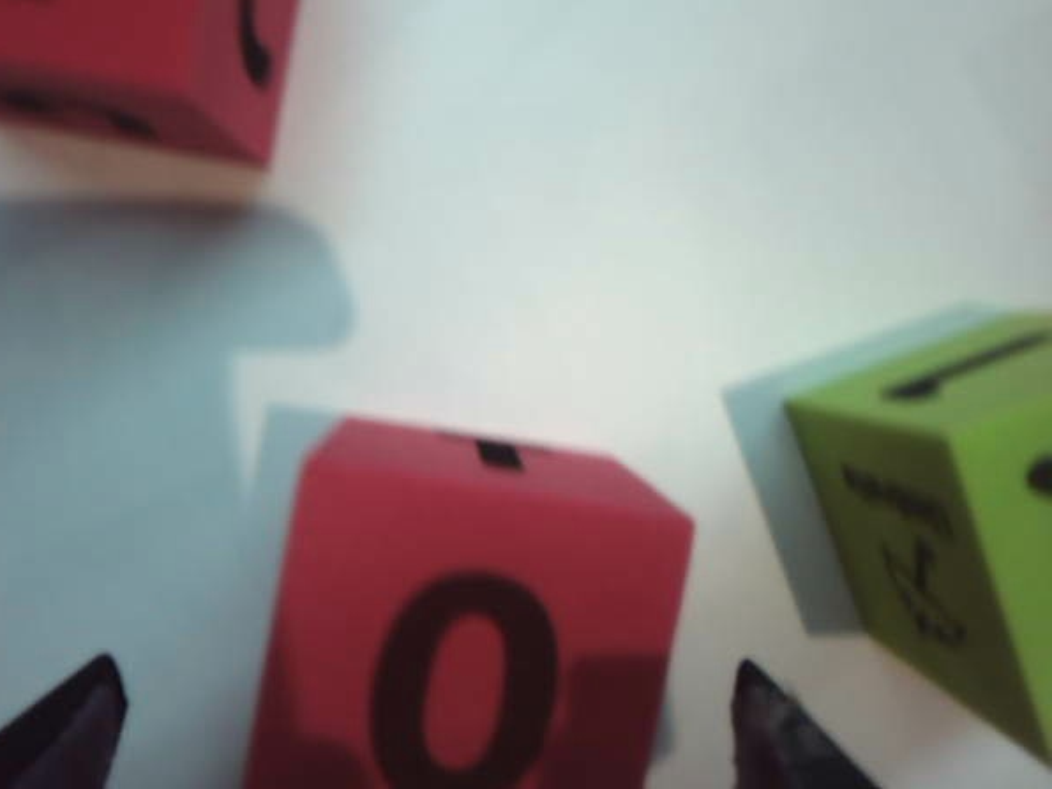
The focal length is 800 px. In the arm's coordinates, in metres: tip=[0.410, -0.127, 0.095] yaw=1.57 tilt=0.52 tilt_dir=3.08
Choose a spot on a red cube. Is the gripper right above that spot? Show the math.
Red cube: pixel (477, 608)
Where the gripper would land: (426, 672)
Gap right in the image ≈ 0.006 m
Gap up in the image ≈ 0.008 m
Image right, in the arm's axes = (cos(yaw), sin(yaw)) = (cos(1.57), sin(1.57)) = (0.001, 1.000)
Image up, in the arm's axes = (-sin(yaw), cos(yaw)) = (-1.000, 0.001)
Move = gap right · image right + gap up · image up = 0.006 · (0.001, 1.000) + 0.008 · (-1.000, 0.001) = (-0.008, 0.006) m
Target = tip + move = (0.410, -0.127) + (-0.008, 0.006) = (0.402, -0.121) m
Distance to move = √((-0.008)² + 0.006²) = 0.010 m
Lined up (within 0.02 m)? 0.010 < 0.02, so yes
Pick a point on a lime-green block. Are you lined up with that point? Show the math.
Lime-green block: pixel (929, 445)
Where the gripper would land: (426, 672)
Gap right in the image ≈ 0.067 m
Gap up in the image ≈ 0.029 m
Image right, in the arm's axes = (cos(yaw), sin(yaw)) = (cos(1.57), sin(1.57)) = (0.001, 1.000)
Image up, in the arm's axes = (-sin(yaw), cos(yaw)) = (-1.000, 0.001)
Move = gap right · image right + gap up · image up = 0.067 · (0.001, 1.000) + 0.029 · (-1.000, 0.001) = (-0.029, 0.067) m
Target = tip + move = (0.410, -0.127) + (-0.029, 0.067) = (0.381, -0.060) m
Distance to move = √((-0.029)² + 0.067²) = 0.073 m
Lined up (within 0.02 m)? 0.073 ≥ 0.02, so no
